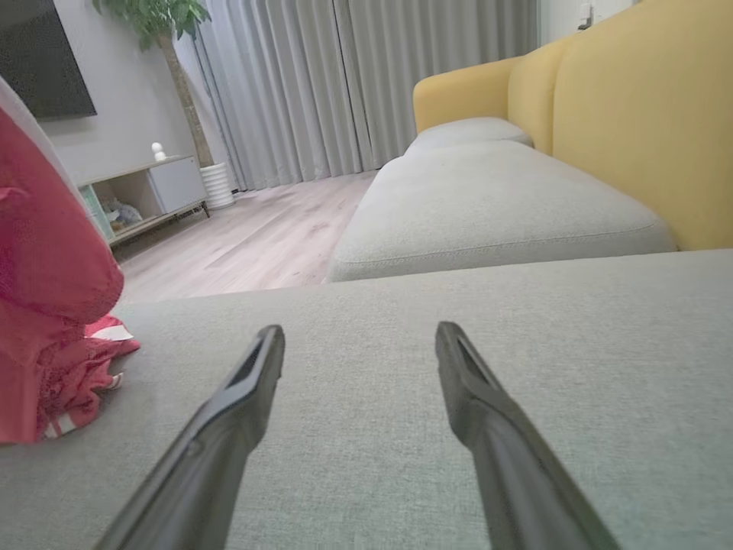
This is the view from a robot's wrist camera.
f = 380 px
Query: Would you say pixel (644, 190) lies more than 40 centimetres from where the camera is?
[A] No
[B] Yes
Result: B
Query: Who's closer to the camera, pixel (259, 320) or pixel (318, 66)?
[A] pixel (318, 66)
[B] pixel (259, 320)
Result: B
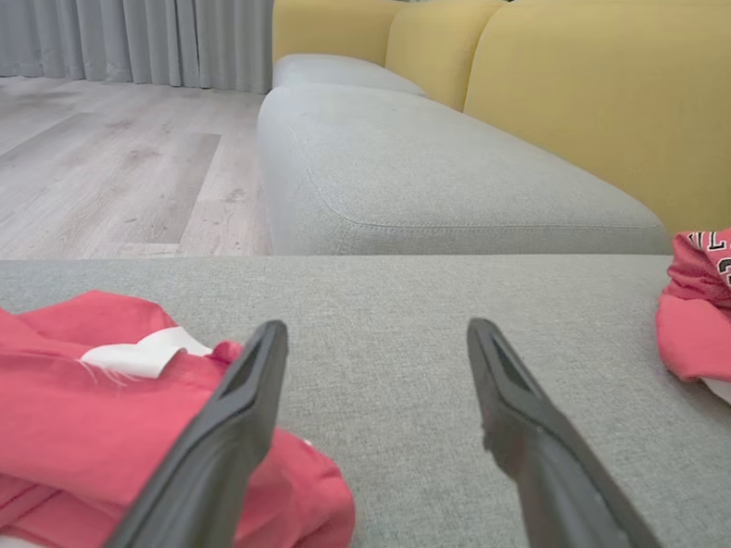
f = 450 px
Query: Would you say pixel (21, 243) lies more than 220 centimetres from where the camera is?
[A] Yes
[B] No
Result: B
Query: Who's closer to the camera, pixel (728, 312) or pixel (212, 33)?
[A] pixel (212, 33)
[B] pixel (728, 312)
Result: B
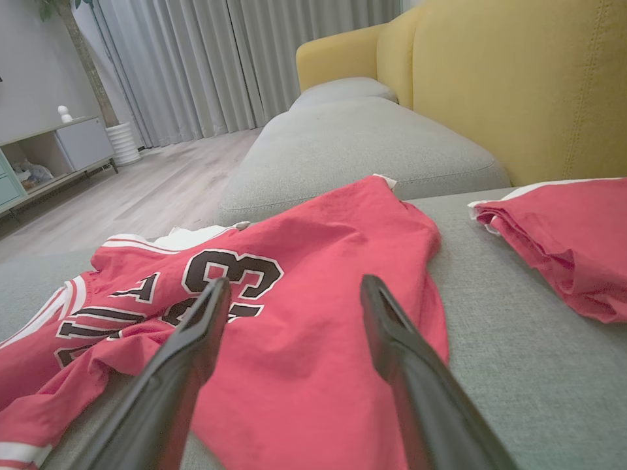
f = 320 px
Query: Would you say pixel (66, 194) lies more than 150 centimetres from where the camera is?
[A] No
[B] Yes
Result: B
Query: Who's closer to the camera, pixel (231, 198) or pixel (79, 34)?
[A] pixel (79, 34)
[B] pixel (231, 198)
Result: B
